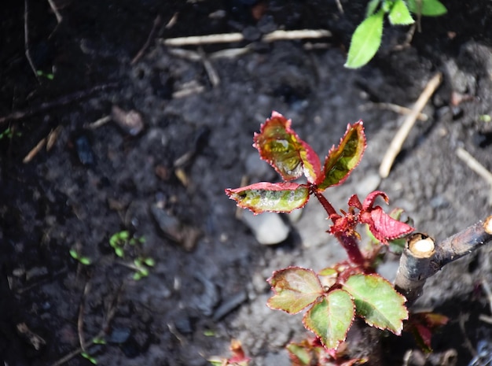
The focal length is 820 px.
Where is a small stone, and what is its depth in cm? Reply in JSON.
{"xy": [266, 227], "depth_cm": 38.3}
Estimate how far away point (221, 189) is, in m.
0.392
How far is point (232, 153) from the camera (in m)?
0.393
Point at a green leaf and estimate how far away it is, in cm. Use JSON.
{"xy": [270, 197], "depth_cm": 29.0}
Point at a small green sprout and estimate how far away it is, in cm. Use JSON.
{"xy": [131, 251], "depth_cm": 39.3}
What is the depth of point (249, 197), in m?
0.290
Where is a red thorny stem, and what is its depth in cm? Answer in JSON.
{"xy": [341, 238], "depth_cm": 32.1}
